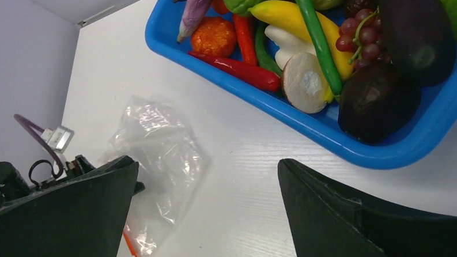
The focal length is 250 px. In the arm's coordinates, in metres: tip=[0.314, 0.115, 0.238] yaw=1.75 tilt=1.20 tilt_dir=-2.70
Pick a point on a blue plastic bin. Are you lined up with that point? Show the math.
Blue plastic bin: pixel (408, 145)
Where the gripper would land, going straight down: (306, 179)
Gap right in the image ≈ 0.107 m
Gap up in the image ≈ 0.016 m
Image right, in the arm's axes = (cos(yaw), sin(yaw)) = (cos(1.75), sin(1.75)) = (-0.178, 0.984)
Image up, in the arm's axes = (-sin(yaw), cos(yaw)) = (-0.984, -0.178)
Move = gap right × image right + gap up × image up = 0.107 × (-0.178, 0.984) + 0.016 × (-0.984, -0.178) = (-0.035, 0.102) m
Goal = tip + move = (0.314, 0.115) + (-0.035, 0.102) = (0.279, 0.217) m
Distance to move = √((-0.035)² + 0.102²) = 0.108 m
Lined up (within 0.02 m)? 0.108 ≥ 0.02, so no
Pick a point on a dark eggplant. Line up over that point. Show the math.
Dark eggplant: pixel (380, 97)
Where the gripper would land, going straight down: (306, 179)
Gap right in the image ≈ 0.096 m
Gap up in the image ≈ 0.073 m
Image right, in the arm's axes = (cos(yaw), sin(yaw)) = (cos(1.75), sin(1.75)) = (-0.178, 0.984)
Image up, in the arm's axes = (-sin(yaw), cos(yaw)) = (-0.984, -0.178)
Move = gap right × image right + gap up × image up = 0.096 × (-0.178, 0.984) + 0.073 × (-0.984, -0.178) = (-0.089, 0.081) m
Goal = tip + move = (0.314, 0.115) + (-0.089, 0.081) = (0.225, 0.196) m
Distance to move = √((-0.089)² + 0.081²) = 0.120 m
Lined up before the move (within 0.02 m)? 0.120 ≥ 0.02, so no
